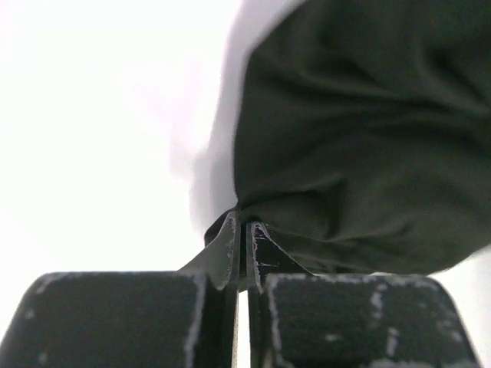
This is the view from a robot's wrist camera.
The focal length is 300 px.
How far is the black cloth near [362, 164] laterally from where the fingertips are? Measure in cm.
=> Right by 6.9 centimeters.
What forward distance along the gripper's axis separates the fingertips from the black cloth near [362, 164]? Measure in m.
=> 0.034 meters.
